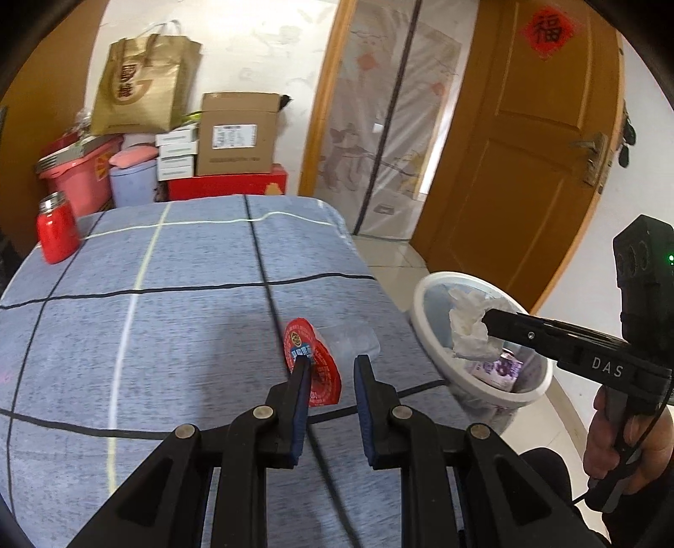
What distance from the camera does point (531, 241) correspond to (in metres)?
0.675

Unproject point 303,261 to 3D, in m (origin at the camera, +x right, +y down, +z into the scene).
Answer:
(-0.039, -0.041, 0.326)

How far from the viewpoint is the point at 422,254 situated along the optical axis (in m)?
1.533

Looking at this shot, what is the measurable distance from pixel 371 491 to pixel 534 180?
3.265 ft

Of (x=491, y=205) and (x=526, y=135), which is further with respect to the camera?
(x=491, y=205)

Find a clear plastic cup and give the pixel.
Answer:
(350, 342)

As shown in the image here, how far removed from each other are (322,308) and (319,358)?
0.534 ft

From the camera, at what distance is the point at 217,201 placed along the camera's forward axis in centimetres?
43.8

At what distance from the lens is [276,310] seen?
0.257m

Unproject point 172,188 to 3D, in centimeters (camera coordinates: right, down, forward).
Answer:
(-50.7, -33.2, 64.8)

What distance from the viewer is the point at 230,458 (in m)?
0.052

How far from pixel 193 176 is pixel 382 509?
0.866m

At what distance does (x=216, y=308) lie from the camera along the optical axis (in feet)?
0.800

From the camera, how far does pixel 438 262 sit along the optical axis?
1.326 metres

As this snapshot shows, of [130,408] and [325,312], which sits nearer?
[130,408]

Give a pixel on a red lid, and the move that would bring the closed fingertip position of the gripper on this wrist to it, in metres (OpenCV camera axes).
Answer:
[314,363], offset (-0.008, -0.005, -0.020)

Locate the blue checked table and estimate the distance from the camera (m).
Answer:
[169, 316], 0.220 m

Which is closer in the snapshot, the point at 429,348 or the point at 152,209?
the point at 429,348

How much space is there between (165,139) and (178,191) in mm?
182

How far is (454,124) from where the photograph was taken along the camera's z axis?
3.639 ft
